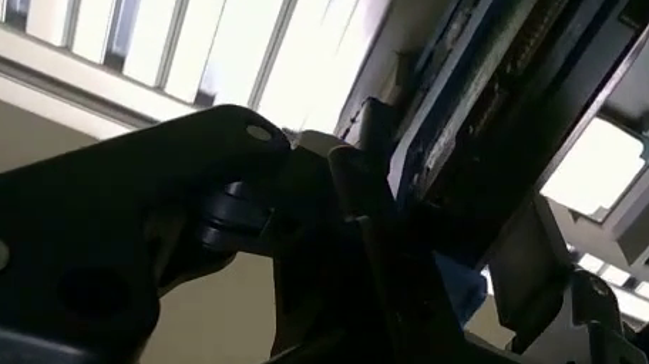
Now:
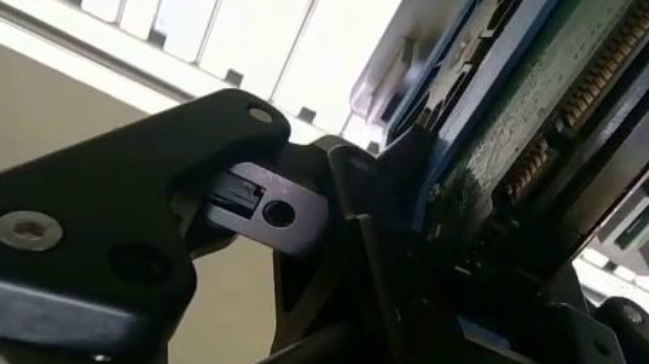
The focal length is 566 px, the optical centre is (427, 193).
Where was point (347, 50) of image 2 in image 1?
[331, 66]
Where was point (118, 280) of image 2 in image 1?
on the gripper
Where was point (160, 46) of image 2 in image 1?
[116, 72]
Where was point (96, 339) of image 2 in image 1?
on the gripper
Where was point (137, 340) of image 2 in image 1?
on the gripper
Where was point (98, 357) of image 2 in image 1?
on the gripper
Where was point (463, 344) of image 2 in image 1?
on the gripper
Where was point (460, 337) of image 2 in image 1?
on the gripper
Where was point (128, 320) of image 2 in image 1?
on the gripper
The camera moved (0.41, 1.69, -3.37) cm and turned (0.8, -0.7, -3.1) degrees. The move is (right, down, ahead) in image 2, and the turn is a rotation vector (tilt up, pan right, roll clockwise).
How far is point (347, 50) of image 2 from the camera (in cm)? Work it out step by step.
Same point in image 1: (331, 66)
Lens distortion: small
Without the rotation = (331, 66) rotated by (-0.8, 0.7, 3.1) degrees = (345, 70)
Parallax in y = 70 - 50 = 20 px
Pixels from centre = 70 - 193 = -123 px
Depth = (focal length * move down - pixels from centre * move ahead) / parallax = (566 * 1.69 - (-123) * (-3.37)) / 20 = (956.54 - 414.51) / 20 = 542.03 / 20 = 27.1 cm
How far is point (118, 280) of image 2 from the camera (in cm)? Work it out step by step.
Same point in image 1: it moves with the camera, so can't triangulate
Estimated depth ≈ 6.7 cm
